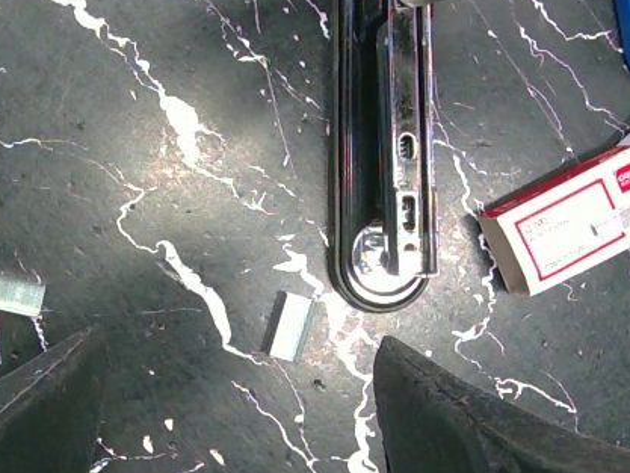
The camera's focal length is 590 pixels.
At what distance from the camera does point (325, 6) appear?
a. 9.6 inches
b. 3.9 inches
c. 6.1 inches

a

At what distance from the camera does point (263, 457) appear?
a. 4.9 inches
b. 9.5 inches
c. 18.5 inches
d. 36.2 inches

b

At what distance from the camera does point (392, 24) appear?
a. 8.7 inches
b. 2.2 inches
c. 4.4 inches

a

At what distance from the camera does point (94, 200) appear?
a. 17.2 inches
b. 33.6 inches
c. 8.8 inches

c

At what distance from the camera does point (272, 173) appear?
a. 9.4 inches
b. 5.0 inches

a

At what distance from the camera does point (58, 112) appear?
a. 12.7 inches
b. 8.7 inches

b

